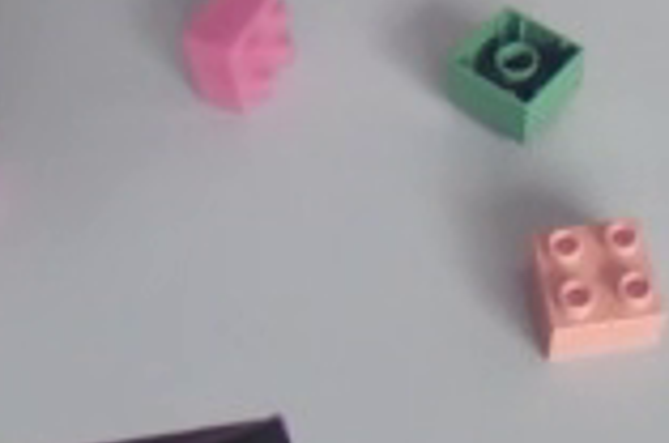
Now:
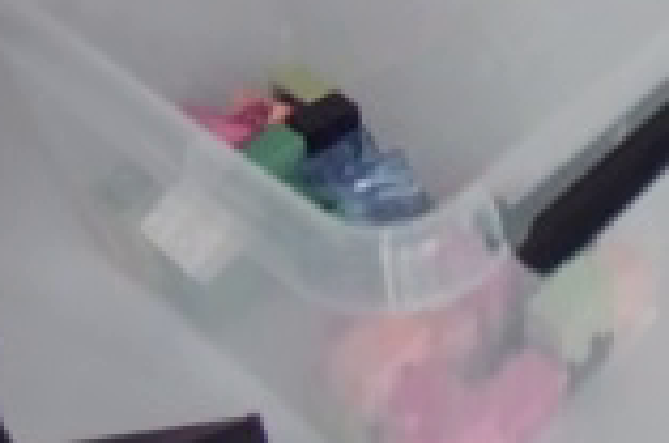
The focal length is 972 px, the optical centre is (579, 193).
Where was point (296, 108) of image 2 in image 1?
out of view
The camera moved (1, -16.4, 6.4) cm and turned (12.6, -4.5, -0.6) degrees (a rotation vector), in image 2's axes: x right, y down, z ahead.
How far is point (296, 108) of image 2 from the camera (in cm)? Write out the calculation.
Match in image 1: out of view, so can't triangulate
Estimated depth ≈ 46.9 cm
